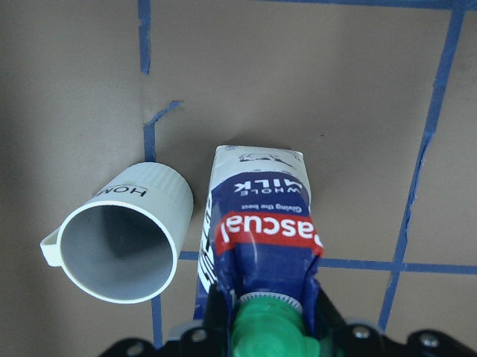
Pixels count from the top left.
Do you know how far the fingertips are from the green cap at 267,329?

About 2.6 centimetres.

